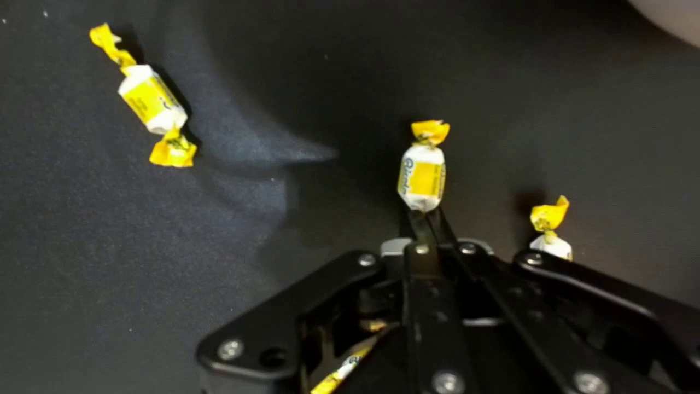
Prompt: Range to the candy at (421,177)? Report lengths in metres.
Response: 0.158 metres.

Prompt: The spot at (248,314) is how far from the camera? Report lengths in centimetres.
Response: Its depth is about 9.7 centimetres.

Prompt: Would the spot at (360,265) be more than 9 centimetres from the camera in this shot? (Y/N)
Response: Y

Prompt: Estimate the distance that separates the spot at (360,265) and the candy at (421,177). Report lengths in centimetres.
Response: The distance is about 5.6 centimetres.

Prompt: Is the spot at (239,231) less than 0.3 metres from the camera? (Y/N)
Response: Y

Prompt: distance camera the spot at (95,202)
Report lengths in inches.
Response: The camera is 7.0 inches from the spot at (95,202).

